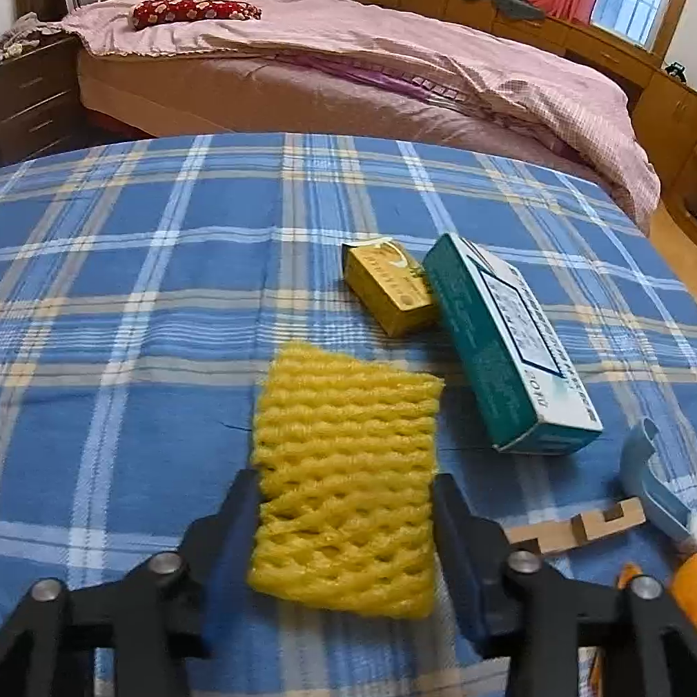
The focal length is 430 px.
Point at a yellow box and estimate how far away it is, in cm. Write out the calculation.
Position in the image: (390, 287)
Endpoints: (355, 298), (422, 270)
Size in the image = sqrt((422 - 355)^2 + (298 - 270)^2) = 73 px
Real size: about 3.0 cm
Distance = focal length * real size / size in the image = 430 * 3.0 / 73 = 17.7 cm
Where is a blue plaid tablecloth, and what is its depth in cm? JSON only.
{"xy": [80, 345], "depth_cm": 14.7}
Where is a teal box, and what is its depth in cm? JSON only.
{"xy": [508, 345], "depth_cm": 12.8}
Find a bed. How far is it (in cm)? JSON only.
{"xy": [356, 69], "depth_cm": 74.1}
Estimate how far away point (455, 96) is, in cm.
68.7
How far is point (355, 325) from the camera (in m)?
0.173
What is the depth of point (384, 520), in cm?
10.9
